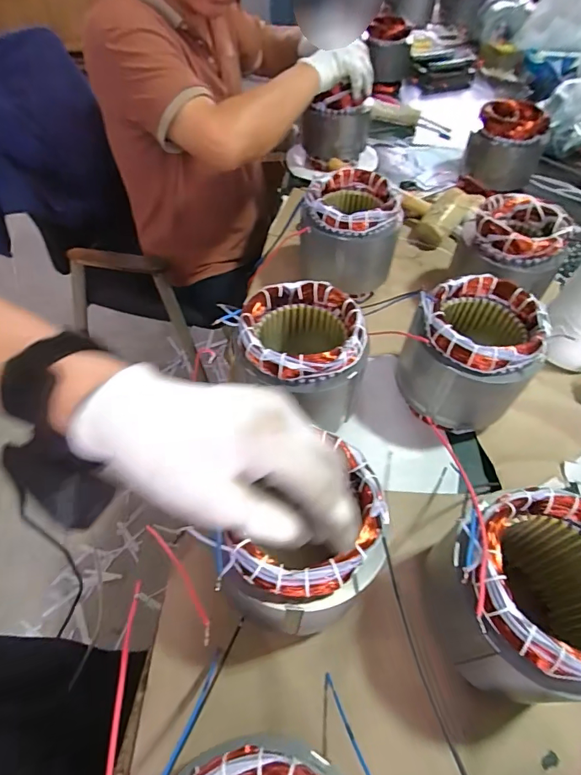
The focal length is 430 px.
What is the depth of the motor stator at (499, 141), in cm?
95.9
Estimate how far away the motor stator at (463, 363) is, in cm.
54.3
